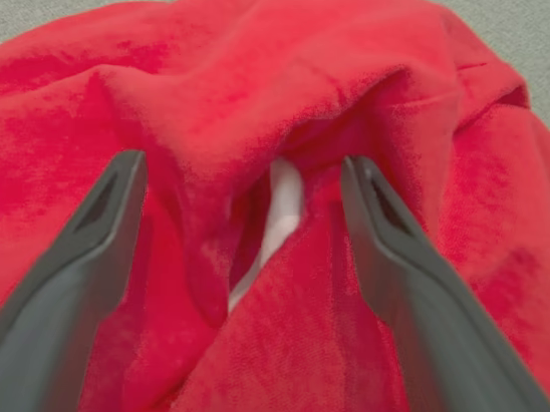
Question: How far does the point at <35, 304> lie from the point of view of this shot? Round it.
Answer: 0.07 metres

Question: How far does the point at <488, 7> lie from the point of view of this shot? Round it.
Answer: 0.34 metres

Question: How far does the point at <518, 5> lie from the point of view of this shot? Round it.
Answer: 0.35 metres

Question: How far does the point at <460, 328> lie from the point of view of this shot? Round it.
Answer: 0.07 metres

